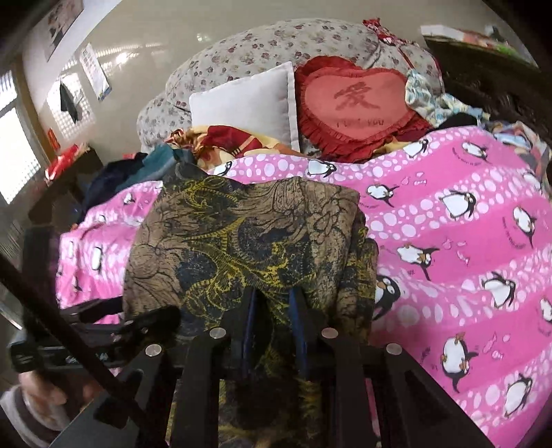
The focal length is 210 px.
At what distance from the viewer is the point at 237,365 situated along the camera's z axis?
0.204ft

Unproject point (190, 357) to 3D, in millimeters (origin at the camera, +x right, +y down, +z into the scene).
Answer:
(-28, 42, 61)

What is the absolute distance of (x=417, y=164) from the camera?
0.263m

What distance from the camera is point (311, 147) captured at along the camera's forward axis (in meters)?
0.604

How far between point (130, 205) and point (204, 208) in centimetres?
37.2

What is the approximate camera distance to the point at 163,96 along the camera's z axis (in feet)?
2.286

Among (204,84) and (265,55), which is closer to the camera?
(265,55)

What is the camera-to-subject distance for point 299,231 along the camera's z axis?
0.447 feet

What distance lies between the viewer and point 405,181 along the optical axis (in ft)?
0.886

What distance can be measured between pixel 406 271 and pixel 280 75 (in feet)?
2.114

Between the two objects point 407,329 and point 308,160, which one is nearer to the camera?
point 407,329

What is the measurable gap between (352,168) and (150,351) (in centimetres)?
36.4

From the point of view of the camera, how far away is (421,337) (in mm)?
111

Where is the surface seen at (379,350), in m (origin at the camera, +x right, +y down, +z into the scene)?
(0.042, 0.044, 0.066)

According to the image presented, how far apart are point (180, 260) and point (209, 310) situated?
46 mm

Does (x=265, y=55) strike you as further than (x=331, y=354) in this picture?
Yes

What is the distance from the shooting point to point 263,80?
0.527 meters

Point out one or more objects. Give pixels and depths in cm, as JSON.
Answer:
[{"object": "garment", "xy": [242, 234], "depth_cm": 15.2}, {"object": "red heart cushion", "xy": [355, 103], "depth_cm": 45.0}, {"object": "white pillow", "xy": [248, 100], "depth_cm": 54.4}]
